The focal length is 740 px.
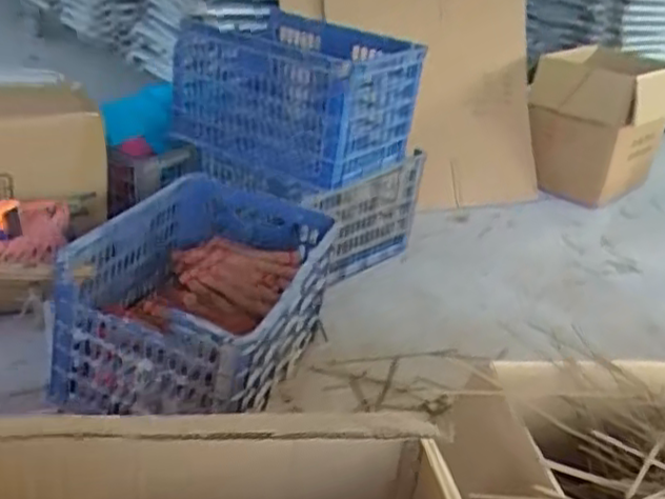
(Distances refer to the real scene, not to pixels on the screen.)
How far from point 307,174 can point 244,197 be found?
144 mm

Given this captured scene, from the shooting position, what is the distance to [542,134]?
7.231 feet

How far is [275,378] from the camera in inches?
49.55

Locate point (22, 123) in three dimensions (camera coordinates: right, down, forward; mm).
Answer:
(-566, -230, 1347)

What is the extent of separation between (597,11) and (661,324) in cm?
123.7

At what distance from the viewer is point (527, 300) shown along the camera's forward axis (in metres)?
1.808

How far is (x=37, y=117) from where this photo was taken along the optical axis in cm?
132.9

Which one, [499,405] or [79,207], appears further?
[79,207]

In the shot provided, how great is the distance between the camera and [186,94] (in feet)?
5.530

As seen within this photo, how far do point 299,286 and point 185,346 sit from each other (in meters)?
0.216

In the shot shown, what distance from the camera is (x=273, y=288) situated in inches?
52.30

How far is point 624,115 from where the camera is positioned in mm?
2098

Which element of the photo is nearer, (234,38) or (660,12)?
(234,38)

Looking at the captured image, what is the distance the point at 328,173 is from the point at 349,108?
0.128 m

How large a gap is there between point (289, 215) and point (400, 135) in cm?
32.8

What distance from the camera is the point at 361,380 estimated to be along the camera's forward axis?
1372 mm

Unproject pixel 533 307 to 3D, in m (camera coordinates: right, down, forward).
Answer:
(0.484, 0.140, 1.796)

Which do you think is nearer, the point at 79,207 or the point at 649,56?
the point at 79,207

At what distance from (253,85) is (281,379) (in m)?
0.562

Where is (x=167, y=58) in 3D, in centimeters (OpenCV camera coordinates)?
(-48.6, -56.4, 218.5)

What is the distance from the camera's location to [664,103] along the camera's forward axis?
214.8cm

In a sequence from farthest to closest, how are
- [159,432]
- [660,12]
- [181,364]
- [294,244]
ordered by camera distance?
[660,12] → [294,244] → [181,364] → [159,432]

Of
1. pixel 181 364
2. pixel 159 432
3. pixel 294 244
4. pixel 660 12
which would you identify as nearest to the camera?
pixel 159 432
